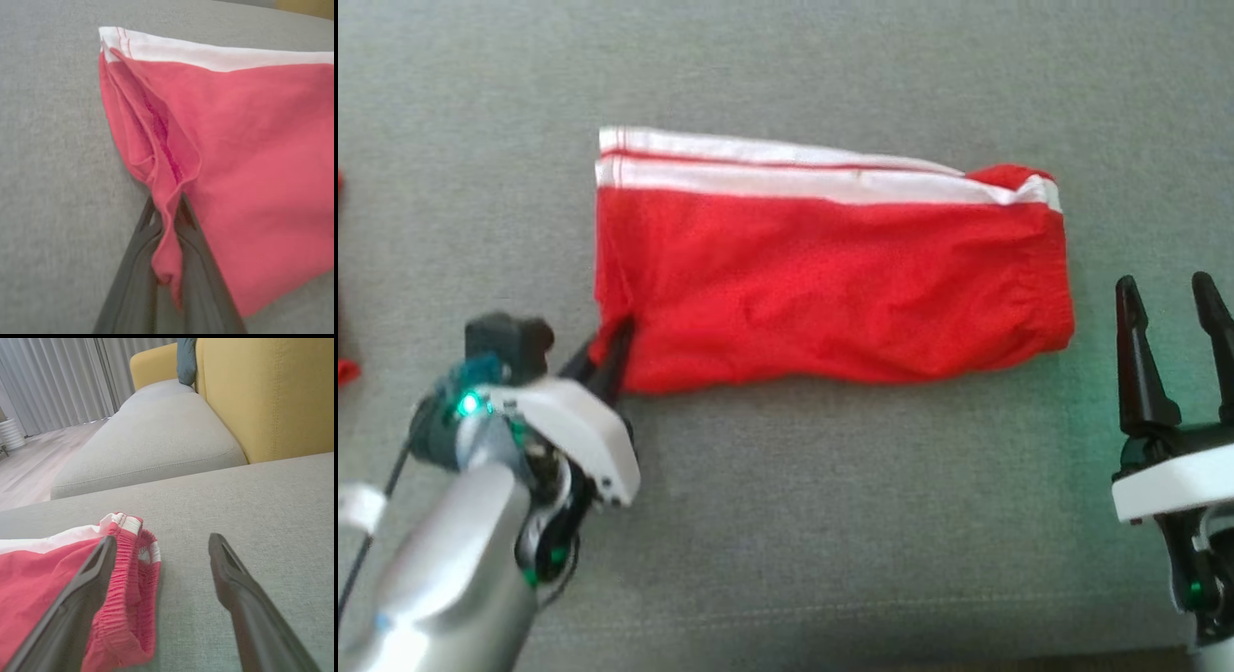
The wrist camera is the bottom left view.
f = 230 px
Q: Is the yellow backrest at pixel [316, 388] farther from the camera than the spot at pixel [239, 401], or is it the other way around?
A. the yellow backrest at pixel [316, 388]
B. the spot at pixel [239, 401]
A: B
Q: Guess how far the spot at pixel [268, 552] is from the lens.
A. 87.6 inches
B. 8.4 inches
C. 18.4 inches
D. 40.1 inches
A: B
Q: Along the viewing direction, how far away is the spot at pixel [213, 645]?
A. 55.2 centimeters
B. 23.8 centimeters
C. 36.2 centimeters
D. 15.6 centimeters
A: D
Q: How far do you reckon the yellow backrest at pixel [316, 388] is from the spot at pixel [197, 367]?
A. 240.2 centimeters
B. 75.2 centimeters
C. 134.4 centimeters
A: C
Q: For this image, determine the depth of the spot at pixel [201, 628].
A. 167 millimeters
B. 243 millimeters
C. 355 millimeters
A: A
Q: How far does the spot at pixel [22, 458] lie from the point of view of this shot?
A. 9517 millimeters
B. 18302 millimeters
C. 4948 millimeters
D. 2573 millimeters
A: D
